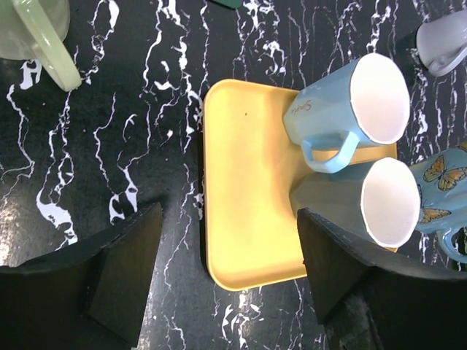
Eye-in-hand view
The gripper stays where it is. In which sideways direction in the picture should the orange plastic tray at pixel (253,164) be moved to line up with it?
left
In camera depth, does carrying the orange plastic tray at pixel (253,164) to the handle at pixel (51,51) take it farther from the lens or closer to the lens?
closer
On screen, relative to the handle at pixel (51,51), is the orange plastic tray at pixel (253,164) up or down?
down
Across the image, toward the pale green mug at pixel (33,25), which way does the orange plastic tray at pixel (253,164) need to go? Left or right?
left
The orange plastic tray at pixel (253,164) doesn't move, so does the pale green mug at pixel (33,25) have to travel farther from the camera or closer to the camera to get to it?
farther
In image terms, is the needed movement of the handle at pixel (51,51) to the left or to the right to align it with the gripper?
right
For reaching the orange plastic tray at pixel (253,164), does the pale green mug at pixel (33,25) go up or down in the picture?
down
